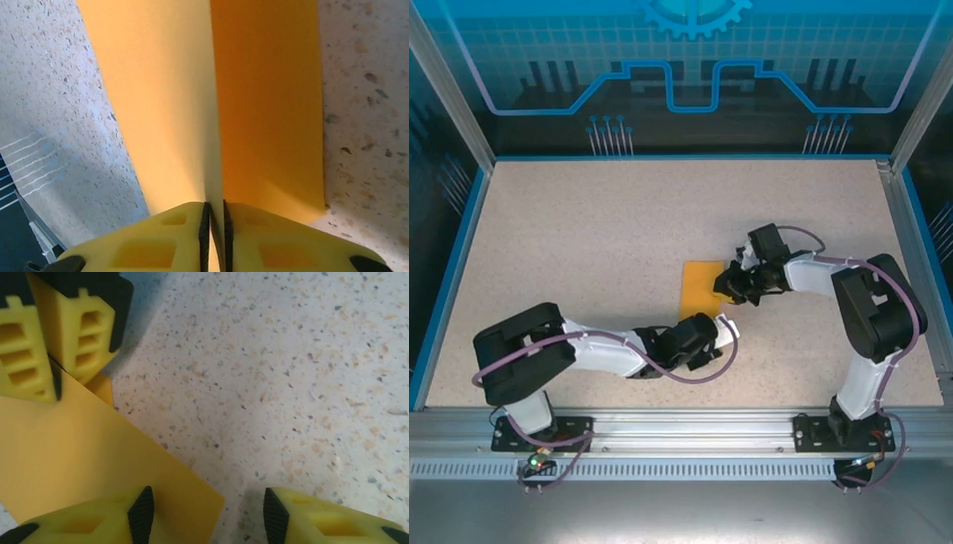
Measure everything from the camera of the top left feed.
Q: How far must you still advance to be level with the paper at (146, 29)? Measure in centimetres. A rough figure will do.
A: 4 cm.
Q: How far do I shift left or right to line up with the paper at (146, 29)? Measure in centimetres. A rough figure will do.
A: Left: 2 cm.
